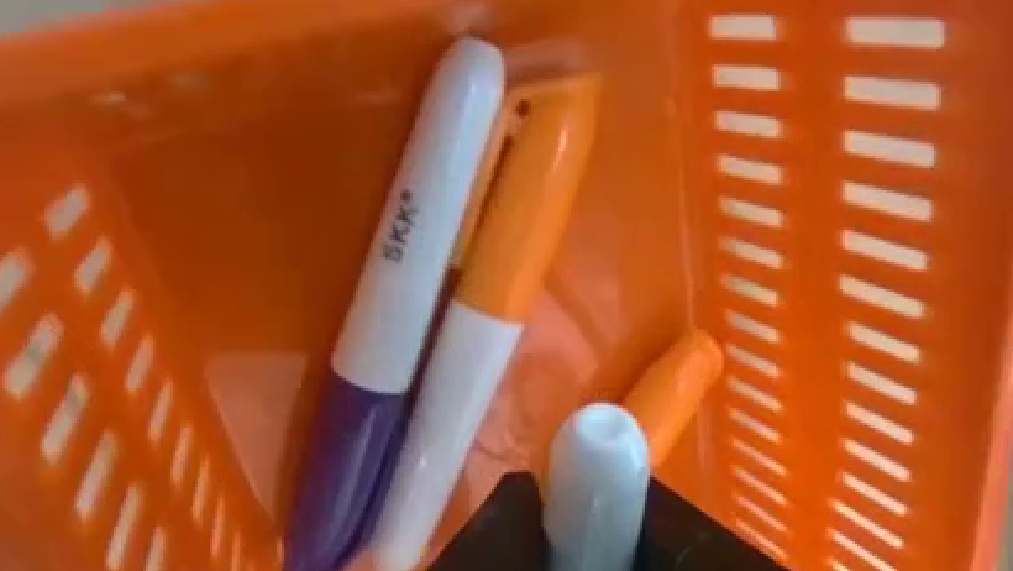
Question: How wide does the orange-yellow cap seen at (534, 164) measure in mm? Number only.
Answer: 14

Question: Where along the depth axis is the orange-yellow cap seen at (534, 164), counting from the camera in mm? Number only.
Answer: 116

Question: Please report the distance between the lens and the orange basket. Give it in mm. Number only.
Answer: 92

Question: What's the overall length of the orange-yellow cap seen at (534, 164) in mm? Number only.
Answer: 36

